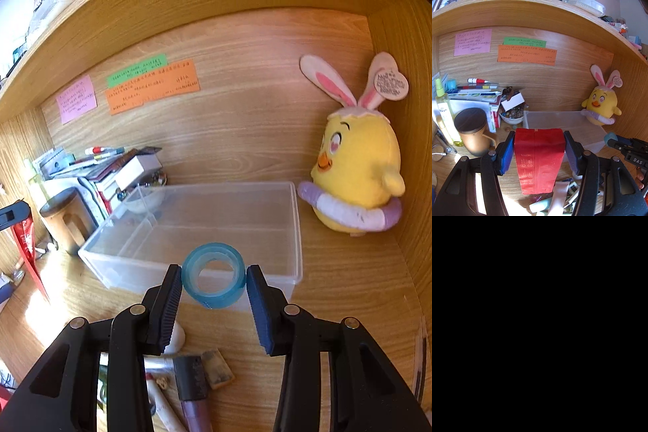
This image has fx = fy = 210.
How far off is pixel (189, 309) from whoever took this picture?
Around 22.4 cm
Which has the larger depth value, the cluttered wooden desk at (350, 299) or pixel (85, 153)?
Pixel (85, 153)
Give me the range from the camera to pixel (63, 221).
Around 29.0 cm
what is distance between pixel (63, 221) and the cluttered wooden desk at (350, 299)
Around 44.5 cm
What is the depth value of pixel (268, 272)?
Around 24.5 cm
What distance separates pixel (358, 213) from the camera?
Around 18.8 cm
Could you estimate how far pixel (153, 56) is from the camera?
Around 27.9 cm
Tell me the distance between the camera and pixel (258, 212).
Around 30.6 cm
